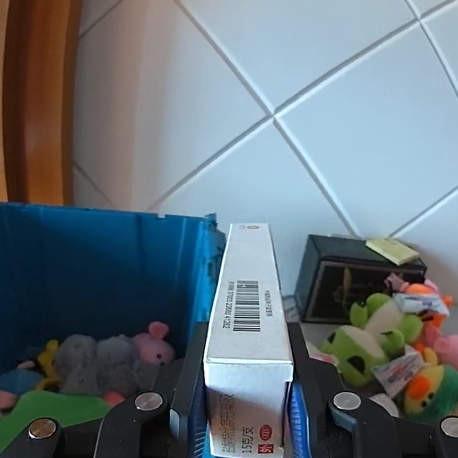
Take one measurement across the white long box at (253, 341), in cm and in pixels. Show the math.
Actual size ≈ 2.3 cm
Edge pixels: (207, 341), (289, 341)
Size in pixels = 289 − 207 = 82 px
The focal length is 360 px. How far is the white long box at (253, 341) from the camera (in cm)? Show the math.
Distance = focal length × actual size ÷ size in pixels = 360 × 2.3 ÷ 82 = 10.1 cm
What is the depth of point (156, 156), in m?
0.773
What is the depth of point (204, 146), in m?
0.770
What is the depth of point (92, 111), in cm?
71.4
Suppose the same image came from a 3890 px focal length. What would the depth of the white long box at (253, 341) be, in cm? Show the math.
Distance = focal length × actual size ÷ size in pixels = 3890 × 2.3 ÷ 82 = 109.1 cm
